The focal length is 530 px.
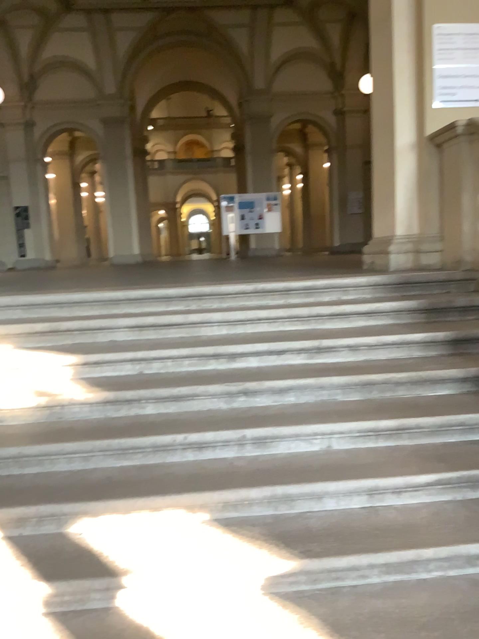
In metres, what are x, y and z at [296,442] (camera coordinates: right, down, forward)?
(0.28, 0.61, 2.51)

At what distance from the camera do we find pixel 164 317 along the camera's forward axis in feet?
11.3

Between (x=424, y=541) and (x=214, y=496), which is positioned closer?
(x=424, y=541)

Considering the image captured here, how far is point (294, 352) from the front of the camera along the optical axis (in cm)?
309

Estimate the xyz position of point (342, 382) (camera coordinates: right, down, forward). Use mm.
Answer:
(555, 372, 2861)

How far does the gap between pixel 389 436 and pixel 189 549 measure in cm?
108

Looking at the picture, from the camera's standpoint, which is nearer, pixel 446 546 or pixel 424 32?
pixel 446 546

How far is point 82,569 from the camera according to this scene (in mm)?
1928

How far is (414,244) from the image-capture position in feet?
13.9

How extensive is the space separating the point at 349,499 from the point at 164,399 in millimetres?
1045

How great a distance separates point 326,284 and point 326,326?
40cm

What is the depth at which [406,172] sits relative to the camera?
4.25 meters

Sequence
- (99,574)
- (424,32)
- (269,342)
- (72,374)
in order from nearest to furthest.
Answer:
(99,574)
(72,374)
(269,342)
(424,32)

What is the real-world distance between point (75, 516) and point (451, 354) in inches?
85.5

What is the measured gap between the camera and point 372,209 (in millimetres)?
4805

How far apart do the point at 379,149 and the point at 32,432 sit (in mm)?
3525

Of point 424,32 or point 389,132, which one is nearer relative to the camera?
point 424,32

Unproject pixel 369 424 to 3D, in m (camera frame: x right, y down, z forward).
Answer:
(0.64, 0.55, 2.61)

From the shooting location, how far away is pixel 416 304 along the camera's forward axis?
11.0ft

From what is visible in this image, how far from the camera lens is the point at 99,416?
2672 mm

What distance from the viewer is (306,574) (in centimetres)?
198

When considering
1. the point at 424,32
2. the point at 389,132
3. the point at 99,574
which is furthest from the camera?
the point at 389,132

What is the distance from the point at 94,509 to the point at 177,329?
1339mm
